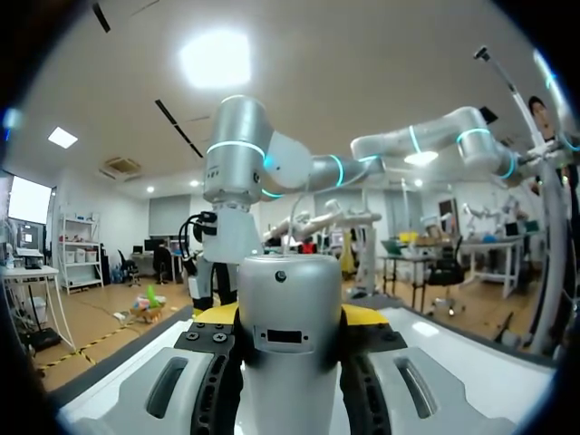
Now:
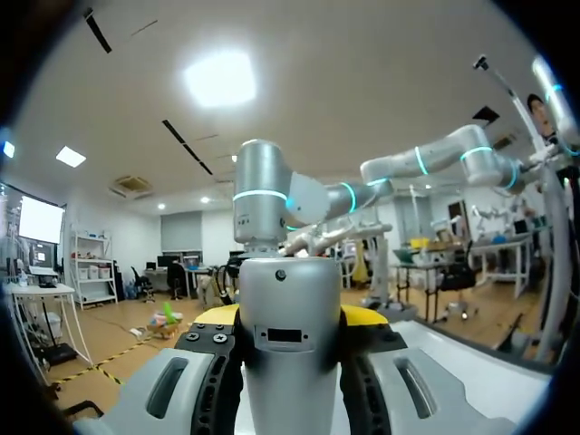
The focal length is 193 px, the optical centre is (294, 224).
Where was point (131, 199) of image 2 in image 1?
[121, 182]
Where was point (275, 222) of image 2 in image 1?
[249, 176]
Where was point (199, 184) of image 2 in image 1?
[189, 167]
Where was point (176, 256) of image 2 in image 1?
[163, 239]
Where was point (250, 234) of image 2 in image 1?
[218, 186]
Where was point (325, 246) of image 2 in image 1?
[312, 231]
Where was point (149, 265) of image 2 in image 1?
[135, 248]
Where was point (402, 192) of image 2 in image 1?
[394, 185]
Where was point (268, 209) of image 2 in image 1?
[242, 162]
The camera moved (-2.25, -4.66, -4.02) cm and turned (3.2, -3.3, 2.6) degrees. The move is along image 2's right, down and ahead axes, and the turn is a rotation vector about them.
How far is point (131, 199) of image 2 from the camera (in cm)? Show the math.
Same point in image 1: (121, 182)
Lens distortion: too large to triangulate
Estimated depth ≈ 350.4 cm
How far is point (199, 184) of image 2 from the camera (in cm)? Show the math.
Same point in image 1: (189, 167)
Lens distortion: too large to triangulate
Estimated depth ≈ 368.5 cm
